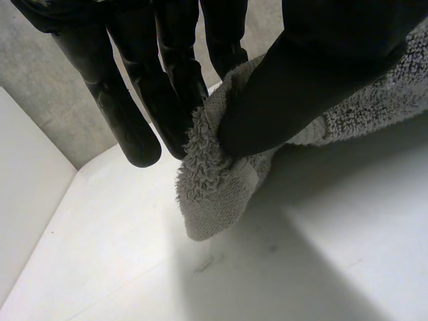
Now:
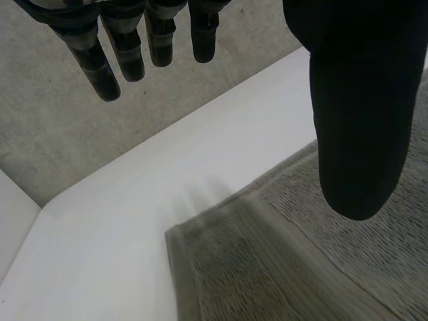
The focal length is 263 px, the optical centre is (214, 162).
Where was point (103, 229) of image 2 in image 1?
[133, 176]
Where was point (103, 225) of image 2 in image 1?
[132, 174]
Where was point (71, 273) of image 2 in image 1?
[106, 208]
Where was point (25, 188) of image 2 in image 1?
[64, 152]
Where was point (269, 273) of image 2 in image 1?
[268, 186]
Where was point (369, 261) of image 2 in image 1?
[349, 168]
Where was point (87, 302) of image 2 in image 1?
[121, 223]
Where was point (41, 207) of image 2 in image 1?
[77, 169]
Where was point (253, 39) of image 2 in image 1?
[272, 13]
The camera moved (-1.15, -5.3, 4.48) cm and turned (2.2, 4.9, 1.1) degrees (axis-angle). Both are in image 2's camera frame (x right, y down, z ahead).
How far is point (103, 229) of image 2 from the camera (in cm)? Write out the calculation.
Same point in image 1: (133, 176)
Lens distortion: small
Corrected for the turn = (133, 176) rotated by (-2.2, -4.9, -1.1) degrees = (108, 189)
Parallax in y = 189 − 229 = -40 px
Pixels from centre = 189 − 162 = 27 px
Depth = (focal length × move down − pixels from centre × move ahead) ÷ parallax = (263 × (-5.3) − 27 × 4.48) ÷ (-40) = (-1393.9 − 120.96) ÷ (-40) = -1514.86 ÷ (-40) = 37.9 cm
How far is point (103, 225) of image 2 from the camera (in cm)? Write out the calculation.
Same point in image 1: (132, 174)
Lens distortion: small
Corrected for the turn = (132, 174) rotated by (-2.2, -4.9, -1.1) degrees = (107, 187)
Parallax in y = 187 − 225 = -38 px
Pixels from centre = 187 − 162 = 25 px
Depth = (focal length × move down − pixels from centre × move ahead) ÷ parallax = (263 × (-5.3) − 25 × 4.48) ÷ (-38) = (-1393.9 − 112) ÷ (-38) = -1505.9 ÷ (-38) = 39.6 cm
